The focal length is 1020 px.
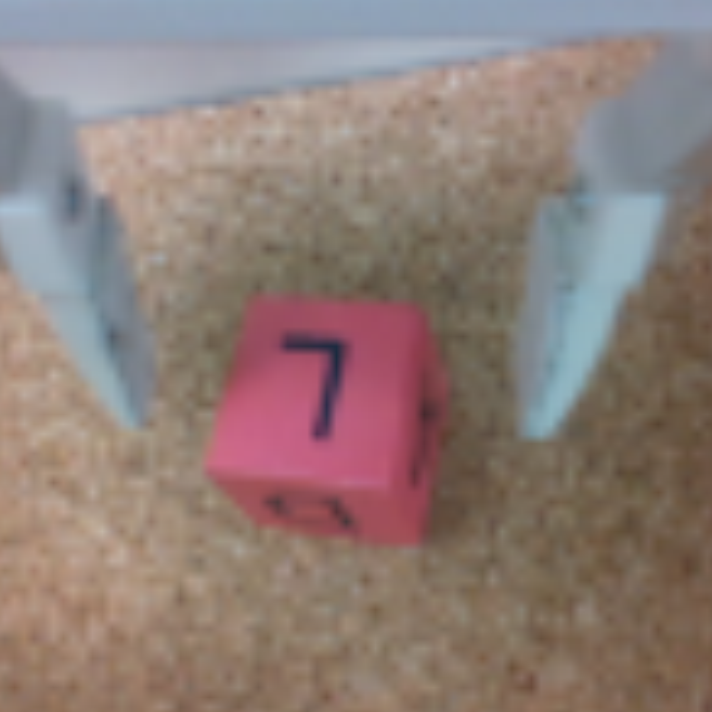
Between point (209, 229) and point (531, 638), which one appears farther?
point (209, 229)

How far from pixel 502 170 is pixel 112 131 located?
0.318 ft

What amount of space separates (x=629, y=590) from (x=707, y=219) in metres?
0.08

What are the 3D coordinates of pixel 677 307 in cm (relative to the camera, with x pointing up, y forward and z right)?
(1.0, 20.9, 6.5)

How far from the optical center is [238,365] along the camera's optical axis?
0.578 ft

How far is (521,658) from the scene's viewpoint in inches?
7.30

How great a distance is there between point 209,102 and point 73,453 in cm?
9.3

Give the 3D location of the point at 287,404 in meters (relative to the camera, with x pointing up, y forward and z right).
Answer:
(-0.008, 0.171, -0.011)

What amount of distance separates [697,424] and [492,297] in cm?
4.9

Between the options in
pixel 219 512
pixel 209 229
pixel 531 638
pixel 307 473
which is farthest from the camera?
pixel 209 229

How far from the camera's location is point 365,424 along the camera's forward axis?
167mm

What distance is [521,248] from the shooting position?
22.0 centimetres

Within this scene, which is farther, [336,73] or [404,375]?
[336,73]

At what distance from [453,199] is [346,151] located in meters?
0.03

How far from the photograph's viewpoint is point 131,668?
7.76 inches

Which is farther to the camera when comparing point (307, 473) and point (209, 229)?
point (209, 229)

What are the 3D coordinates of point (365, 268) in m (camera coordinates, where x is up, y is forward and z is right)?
(0.019, 0.225, 0.002)

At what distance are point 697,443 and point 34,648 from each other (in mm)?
135

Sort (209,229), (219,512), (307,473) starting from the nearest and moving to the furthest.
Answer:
(307,473) → (219,512) → (209,229)

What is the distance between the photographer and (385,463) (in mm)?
165

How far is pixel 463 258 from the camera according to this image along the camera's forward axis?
0.22 metres

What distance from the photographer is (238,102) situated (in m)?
0.25

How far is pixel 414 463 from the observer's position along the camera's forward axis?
7.10 inches
